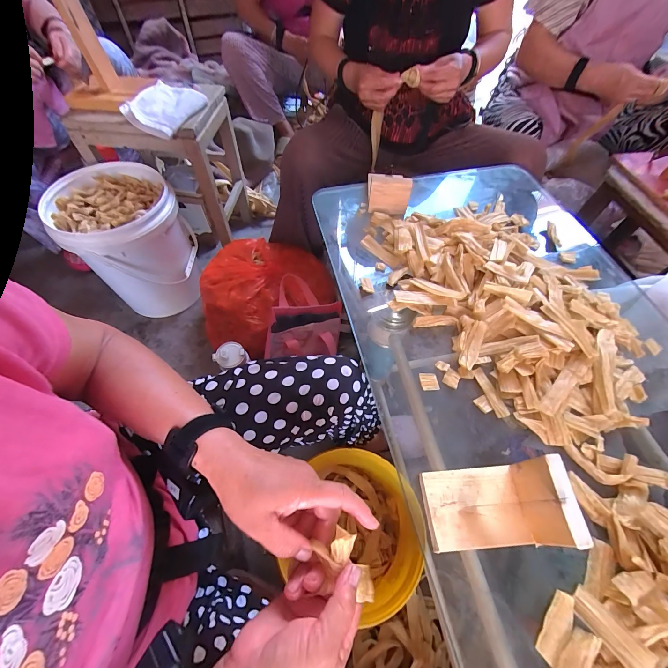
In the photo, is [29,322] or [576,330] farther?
[576,330]

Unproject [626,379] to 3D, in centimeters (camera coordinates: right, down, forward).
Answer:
(40.7, 6.4, 42.6)

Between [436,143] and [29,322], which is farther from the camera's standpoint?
[436,143]

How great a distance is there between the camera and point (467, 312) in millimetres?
469

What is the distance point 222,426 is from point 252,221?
1.093 meters

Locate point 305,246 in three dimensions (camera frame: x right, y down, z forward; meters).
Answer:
(-0.090, -0.277, 0.968)

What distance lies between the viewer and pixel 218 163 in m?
1.073

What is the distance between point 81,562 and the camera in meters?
0.213

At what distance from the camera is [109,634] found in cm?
22.8

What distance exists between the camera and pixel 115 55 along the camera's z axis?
0.927 metres

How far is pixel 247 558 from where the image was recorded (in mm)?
666

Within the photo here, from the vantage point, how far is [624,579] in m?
0.298

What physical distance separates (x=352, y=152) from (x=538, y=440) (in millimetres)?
759

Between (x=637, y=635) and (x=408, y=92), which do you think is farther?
(x=408, y=92)

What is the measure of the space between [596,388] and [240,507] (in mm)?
455

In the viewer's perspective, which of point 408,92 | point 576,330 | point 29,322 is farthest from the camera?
point 408,92

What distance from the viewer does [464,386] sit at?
0.424 meters

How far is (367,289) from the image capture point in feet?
1.628

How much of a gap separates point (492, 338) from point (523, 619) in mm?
543

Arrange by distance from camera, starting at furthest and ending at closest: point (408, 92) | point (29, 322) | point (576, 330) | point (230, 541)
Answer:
point (408, 92), point (230, 541), point (576, 330), point (29, 322)

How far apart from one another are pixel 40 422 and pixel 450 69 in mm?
873

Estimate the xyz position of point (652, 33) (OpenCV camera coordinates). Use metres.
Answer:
(0.891, -0.840, 0.856)

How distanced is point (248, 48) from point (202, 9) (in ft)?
1.848
